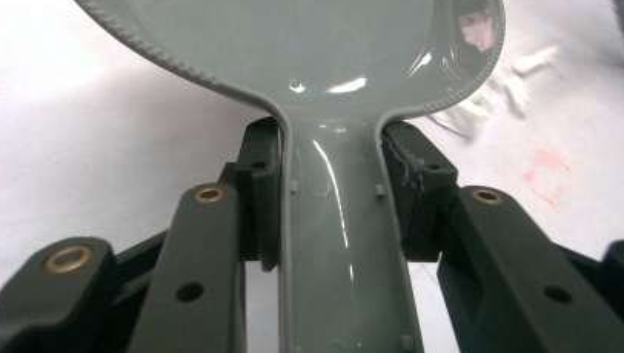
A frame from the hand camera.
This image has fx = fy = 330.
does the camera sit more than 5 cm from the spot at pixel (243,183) yes
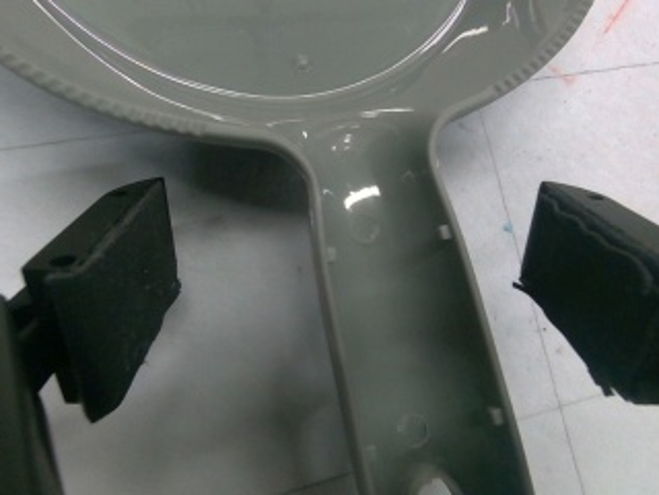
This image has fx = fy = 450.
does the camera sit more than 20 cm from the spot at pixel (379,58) no
